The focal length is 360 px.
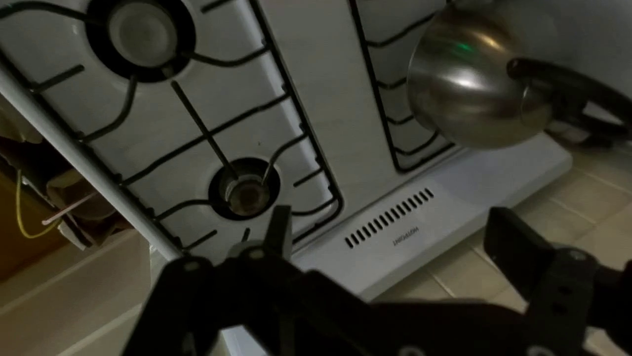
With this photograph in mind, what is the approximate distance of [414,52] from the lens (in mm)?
473

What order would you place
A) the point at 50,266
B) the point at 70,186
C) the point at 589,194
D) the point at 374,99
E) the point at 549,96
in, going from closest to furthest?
the point at 549,96
the point at 374,99
the point at 70,186
the point at 589,194
the point at 50,266

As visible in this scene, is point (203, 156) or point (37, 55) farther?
point (203, 156)

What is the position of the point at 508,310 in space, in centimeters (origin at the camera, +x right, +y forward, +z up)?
(4.9, 9.4, -3.4)

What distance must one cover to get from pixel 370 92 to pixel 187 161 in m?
0.25

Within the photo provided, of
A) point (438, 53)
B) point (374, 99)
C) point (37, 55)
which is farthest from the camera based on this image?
point (374, 99)

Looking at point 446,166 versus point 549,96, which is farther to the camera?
point 446,166

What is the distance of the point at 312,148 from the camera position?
0.50 m

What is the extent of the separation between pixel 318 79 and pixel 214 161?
16.5 cm

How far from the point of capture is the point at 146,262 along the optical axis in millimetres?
1070

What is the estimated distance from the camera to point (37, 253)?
1.29 meters

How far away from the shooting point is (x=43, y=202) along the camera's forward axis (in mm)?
576

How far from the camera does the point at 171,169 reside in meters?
0.43

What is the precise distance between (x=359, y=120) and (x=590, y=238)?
1.346 ft

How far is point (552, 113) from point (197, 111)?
412 millimetres

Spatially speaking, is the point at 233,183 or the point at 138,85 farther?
the point at 233,183

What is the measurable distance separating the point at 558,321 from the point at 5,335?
1.43 meters

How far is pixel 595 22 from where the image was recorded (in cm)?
51.7

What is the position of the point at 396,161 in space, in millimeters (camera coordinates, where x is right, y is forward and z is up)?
(122, 571, 28)

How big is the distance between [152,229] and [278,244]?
380 millimetres

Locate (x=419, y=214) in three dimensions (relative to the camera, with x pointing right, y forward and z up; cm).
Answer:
(15.7, 56.6, -5.5)

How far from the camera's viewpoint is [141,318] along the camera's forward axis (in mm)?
87

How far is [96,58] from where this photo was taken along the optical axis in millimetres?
350
